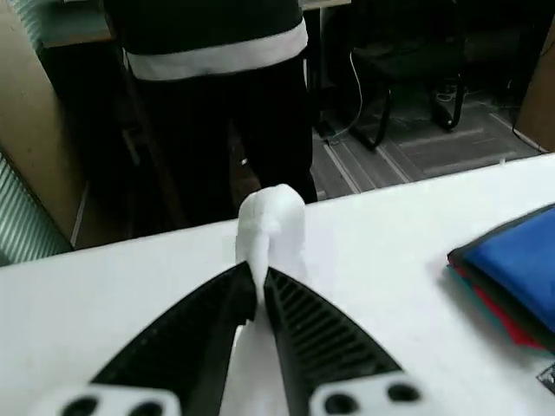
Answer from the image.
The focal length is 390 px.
(1) Range to the spot at [362, 233]? Tell me briefly.
Solution: I'd estimate 56.8cm.
(2) What's the distance to the spot at [495, 202] from the camera position? Tell me briefly.
Solution: I'd estimate 59.8cm.
(3) Not the pixel distance, the real one: how far is the chair at [399, 60] from the spot at [525, 350]? Tell me briefly.
Solution: Looks like 181.4cm.
(4) Which is nearest the camera out of the chair at [399, 60] and the spot at [525, 350]? Tell me briefly.
Solution: I'd say the spot at [525, 350].
